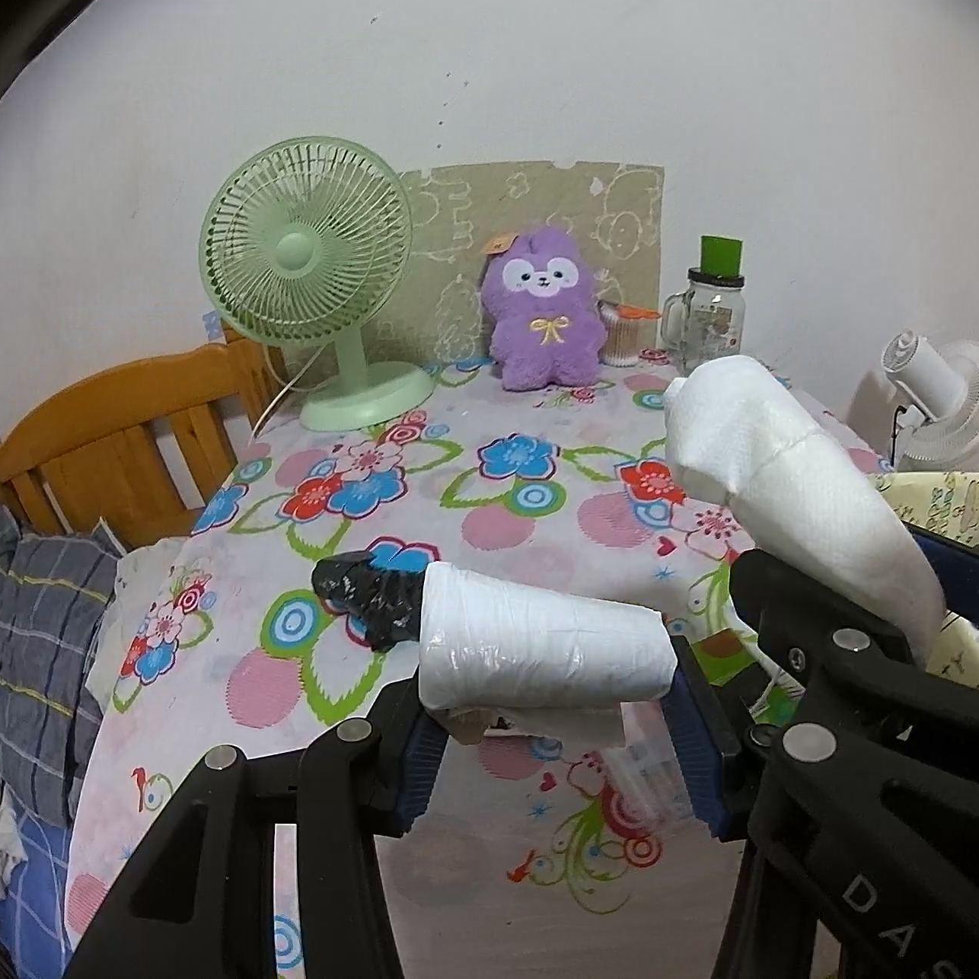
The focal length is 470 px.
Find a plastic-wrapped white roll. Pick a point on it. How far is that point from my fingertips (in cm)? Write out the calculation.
Where the fingertips would meet: pixel (555, 643), depth: about 13.1 cm
Plastic-wrapped white roll: pixel (507, 647), depth: about 8.9 cm
Ahead = object depth - fingertip depth = 8.9 - 13.1 = -4.2 cm
Right of the fingertips: about -0.9 cm
Down from the fingertips: about -1.0 cm
Straight-line distance = sqrt(ahead^2 + right^2 + down^2) = sqrt((-4.2)^2 + (-0.9)^2 + (-1.0)^2) = 4.4 cm
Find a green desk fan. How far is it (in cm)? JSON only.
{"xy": [308, 231], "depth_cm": 30.9}
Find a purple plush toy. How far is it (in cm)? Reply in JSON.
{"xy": [537, 293], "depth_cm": 49.9}
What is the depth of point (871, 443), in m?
0.84
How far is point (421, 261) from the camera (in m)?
0.54
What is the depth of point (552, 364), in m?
0.52
